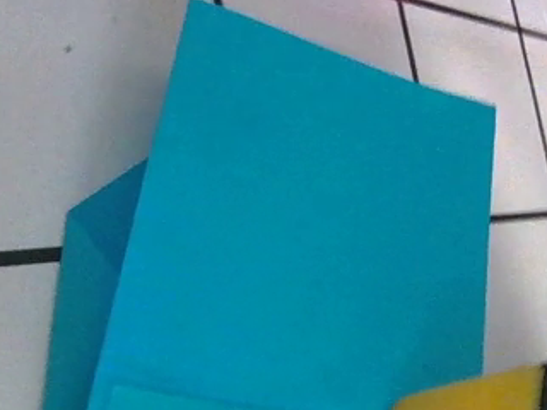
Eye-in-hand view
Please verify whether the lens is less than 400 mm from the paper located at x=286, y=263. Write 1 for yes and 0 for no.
1
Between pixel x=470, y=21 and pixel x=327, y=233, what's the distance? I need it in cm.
20.1 cm
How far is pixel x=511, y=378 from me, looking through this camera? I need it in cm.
15.0 cm
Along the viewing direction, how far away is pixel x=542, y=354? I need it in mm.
306 mm
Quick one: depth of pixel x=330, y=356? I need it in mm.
167 mm
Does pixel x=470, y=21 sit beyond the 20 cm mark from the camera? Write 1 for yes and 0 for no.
1
